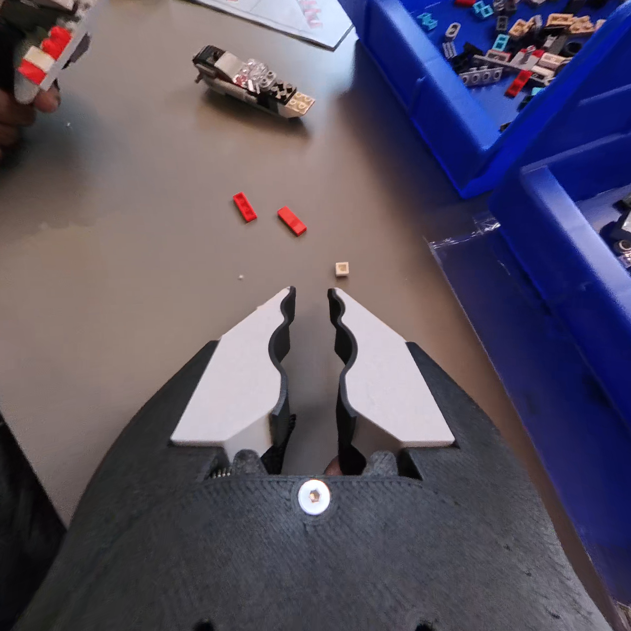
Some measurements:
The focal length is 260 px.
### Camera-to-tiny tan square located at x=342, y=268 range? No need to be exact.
7 inches.

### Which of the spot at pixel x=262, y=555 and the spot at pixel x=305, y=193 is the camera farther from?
The spot at pixel x=305, y=193.

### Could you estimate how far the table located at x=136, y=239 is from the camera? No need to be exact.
8 inches.

